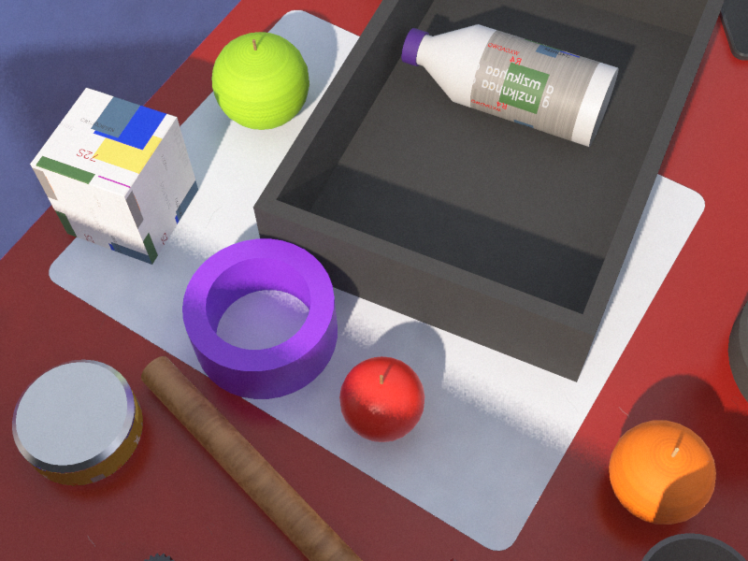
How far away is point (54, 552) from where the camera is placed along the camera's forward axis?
667mm

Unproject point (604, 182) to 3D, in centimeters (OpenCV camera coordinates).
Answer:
(19.0, -8.1, 80.9)

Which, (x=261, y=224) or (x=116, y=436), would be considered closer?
(x=116, y=436)

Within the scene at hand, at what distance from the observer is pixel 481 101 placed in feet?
2.663

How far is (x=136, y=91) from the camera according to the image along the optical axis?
4.296 ft

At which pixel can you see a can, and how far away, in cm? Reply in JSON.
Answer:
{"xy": [78, 423], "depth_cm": 67.7}

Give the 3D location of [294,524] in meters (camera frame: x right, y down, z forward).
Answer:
(-0.052, 0.161, 0.649)

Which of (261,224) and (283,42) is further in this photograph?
(283,42)

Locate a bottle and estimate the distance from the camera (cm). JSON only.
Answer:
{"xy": [516, 79], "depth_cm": 79.0}

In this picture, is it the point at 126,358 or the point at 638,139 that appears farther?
the point at 638,139

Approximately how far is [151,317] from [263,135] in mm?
193

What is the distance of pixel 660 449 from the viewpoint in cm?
63.0

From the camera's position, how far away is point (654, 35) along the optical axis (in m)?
0.890

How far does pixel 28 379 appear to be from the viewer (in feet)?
2.406

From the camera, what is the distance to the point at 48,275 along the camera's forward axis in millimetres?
779

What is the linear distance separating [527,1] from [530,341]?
1.226 ft

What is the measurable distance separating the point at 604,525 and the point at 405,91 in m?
0.407

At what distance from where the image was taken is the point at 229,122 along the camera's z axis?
85.3 centimetres

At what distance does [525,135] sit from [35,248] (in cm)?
41.7
